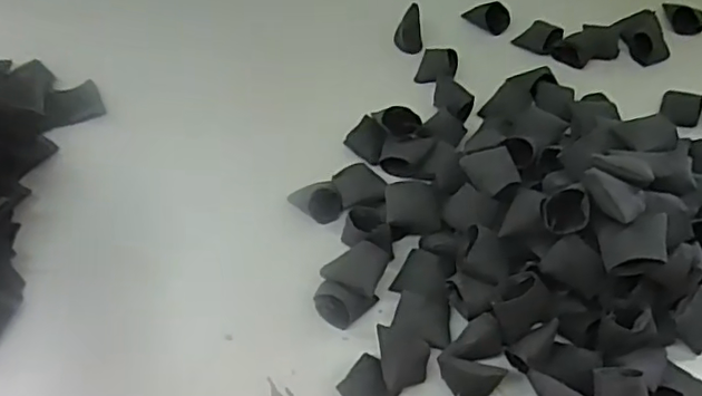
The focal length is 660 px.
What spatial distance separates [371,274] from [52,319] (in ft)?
0.762

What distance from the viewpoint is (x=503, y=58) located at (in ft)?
2.119

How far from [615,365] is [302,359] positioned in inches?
8.33

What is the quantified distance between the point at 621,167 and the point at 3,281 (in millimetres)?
439

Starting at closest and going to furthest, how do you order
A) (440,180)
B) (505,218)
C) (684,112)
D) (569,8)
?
(505,218), (440,180), (684,112), (569,8)

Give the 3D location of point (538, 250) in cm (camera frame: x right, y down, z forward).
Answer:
(13.2, 3.7, 45.9)

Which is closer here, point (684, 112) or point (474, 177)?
point (474, 177)

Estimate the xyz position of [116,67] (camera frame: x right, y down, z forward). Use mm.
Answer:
(-223, -124, 641)

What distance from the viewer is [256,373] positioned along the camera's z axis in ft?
1.499

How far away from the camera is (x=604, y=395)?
0.398m

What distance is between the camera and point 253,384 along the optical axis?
0.452m

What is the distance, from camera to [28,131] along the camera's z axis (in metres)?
0.574

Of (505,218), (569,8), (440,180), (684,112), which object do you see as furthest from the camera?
(569,8)

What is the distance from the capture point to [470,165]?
0.485 meters

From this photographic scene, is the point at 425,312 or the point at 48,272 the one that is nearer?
the point at 425,312

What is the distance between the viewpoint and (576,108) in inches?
22.45

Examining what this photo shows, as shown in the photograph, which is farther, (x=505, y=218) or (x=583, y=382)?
(x=505, y=218)

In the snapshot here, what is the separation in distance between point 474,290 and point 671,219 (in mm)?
136

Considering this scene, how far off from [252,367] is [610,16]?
0.499 meters

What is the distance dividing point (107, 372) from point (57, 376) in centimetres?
3.4

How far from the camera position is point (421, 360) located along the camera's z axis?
17.39 inches

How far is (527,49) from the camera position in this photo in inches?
25.51

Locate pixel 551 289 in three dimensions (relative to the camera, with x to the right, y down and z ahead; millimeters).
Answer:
(140, 64, 456)
